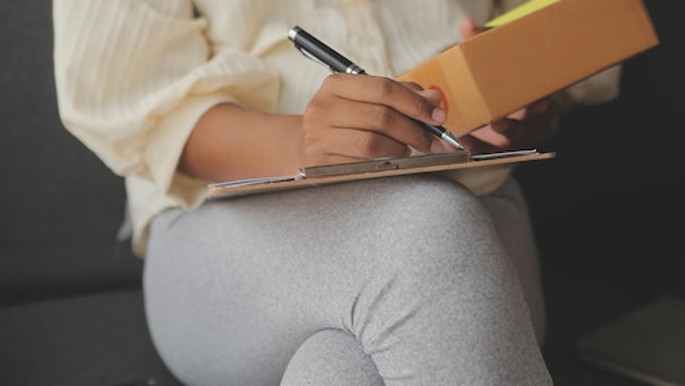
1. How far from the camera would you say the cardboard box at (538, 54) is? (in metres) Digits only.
1.21
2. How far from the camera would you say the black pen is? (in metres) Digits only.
1.21
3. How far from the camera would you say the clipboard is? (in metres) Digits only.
1.12
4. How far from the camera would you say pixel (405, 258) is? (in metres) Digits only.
1.13
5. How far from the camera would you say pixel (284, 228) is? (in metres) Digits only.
1.22
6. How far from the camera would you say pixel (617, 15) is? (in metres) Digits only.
1.24
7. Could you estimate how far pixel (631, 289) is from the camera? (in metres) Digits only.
1.57
